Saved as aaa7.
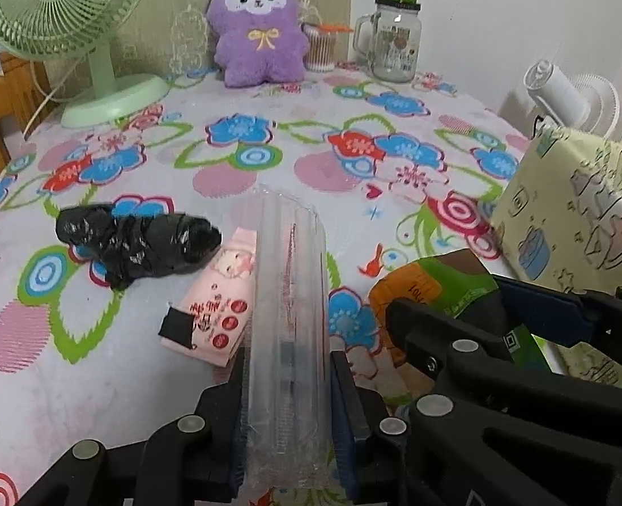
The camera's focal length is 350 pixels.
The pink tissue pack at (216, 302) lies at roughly 18 centimetres from the camera.
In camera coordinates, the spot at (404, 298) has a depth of 13 centimetres.
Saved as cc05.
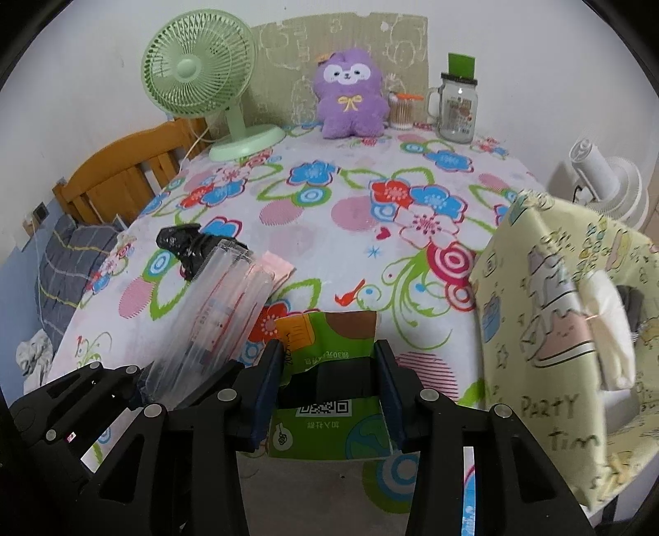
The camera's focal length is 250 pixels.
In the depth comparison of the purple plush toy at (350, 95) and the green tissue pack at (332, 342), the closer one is the green tissue pack.
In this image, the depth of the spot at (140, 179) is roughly 62 centimetres.
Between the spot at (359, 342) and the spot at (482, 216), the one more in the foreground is the spot at (359, 342).
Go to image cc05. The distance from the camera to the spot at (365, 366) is 10 centimetres.
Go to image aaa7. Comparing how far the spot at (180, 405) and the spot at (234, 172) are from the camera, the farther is the spot at (234, 172).
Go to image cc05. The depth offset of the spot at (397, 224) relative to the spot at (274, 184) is -8 centimetres.
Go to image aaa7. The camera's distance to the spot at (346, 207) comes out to 26 centimetres.
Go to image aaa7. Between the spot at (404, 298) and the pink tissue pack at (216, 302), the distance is 10 centimetres.
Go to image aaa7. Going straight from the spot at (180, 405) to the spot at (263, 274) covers 9 centimetres.
